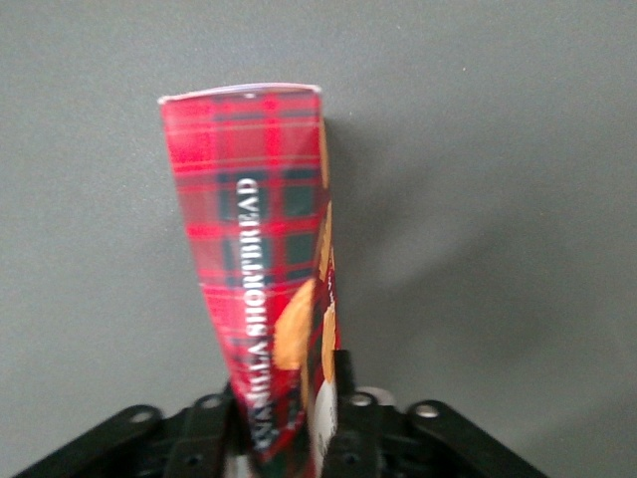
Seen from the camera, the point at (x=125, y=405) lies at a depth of 230 millimetres.
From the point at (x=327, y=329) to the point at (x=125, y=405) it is 155 millimetres.
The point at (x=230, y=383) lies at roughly 127 millimetres from the camera.
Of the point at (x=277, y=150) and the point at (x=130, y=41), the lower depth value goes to the point at (x=277, y=150).
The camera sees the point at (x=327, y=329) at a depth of 156 millimetres.
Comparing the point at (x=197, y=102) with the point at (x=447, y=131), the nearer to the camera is the point at (x=197, y=102).
